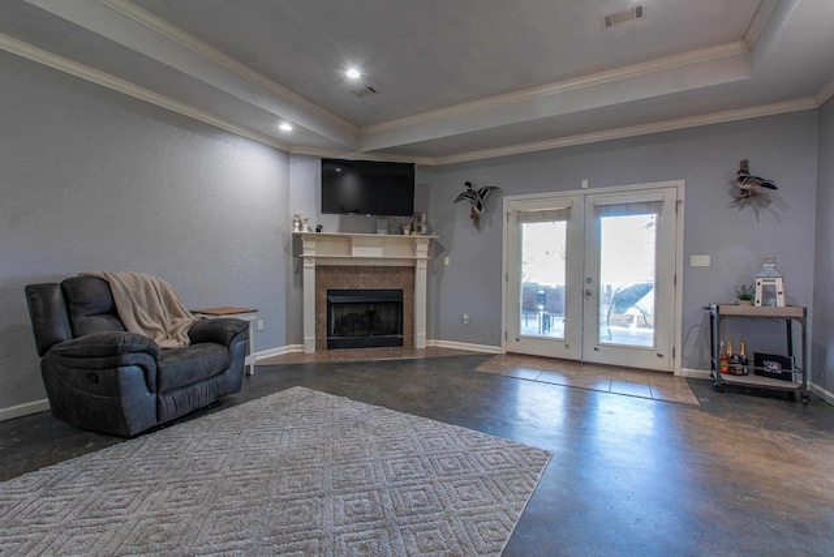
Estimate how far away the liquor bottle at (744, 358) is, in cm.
366.7
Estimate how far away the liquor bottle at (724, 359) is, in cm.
367.4
